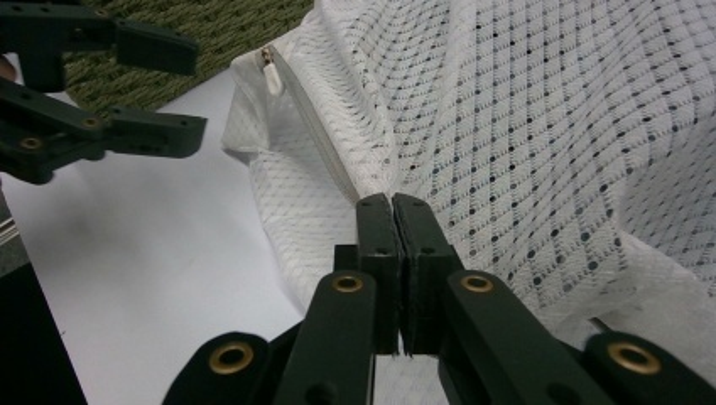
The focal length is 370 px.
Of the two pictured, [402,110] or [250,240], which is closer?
[402,110]

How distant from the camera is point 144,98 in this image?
0.29 meters

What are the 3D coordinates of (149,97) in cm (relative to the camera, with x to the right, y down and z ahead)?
(-16.6, -8.4, 29.1)

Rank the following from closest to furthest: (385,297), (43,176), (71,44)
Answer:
(385,297) < (43,176) < (71,44)

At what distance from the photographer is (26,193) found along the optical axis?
0.26 meters

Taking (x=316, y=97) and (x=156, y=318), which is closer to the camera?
(x=316, y=97)

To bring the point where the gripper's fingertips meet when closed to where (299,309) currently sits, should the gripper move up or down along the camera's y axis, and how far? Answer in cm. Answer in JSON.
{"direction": "down", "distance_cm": 4.8}

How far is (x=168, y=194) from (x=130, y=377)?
4.49 inches

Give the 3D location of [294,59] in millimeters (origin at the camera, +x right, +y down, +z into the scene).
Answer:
(-31, -70, 181)

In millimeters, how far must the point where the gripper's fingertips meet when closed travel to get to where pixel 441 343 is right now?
43

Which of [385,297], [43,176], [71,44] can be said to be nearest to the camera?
[385,297]

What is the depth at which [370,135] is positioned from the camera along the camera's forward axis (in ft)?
0.50

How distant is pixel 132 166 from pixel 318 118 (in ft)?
0.59

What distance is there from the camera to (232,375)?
5.3 cm

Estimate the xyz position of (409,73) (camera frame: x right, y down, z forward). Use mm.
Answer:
(26, -65, 185)

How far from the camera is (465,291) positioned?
0.223 ft

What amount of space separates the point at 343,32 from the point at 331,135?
63 millimetres

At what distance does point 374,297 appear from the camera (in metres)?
0.07

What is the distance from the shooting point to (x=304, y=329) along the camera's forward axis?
0.193 ft

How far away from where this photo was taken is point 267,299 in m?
0.19

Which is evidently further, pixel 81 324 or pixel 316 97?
pixel 81 324

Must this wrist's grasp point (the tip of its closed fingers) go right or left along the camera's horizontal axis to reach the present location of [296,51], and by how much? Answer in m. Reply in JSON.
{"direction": "left", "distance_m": 0.039}

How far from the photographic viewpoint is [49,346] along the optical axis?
19.4 cm

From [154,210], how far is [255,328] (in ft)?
0.37

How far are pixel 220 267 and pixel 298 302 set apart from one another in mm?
52

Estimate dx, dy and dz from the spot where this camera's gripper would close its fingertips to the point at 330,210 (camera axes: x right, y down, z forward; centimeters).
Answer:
(-2.4, -0.2, 9.7)

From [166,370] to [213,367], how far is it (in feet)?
0.50
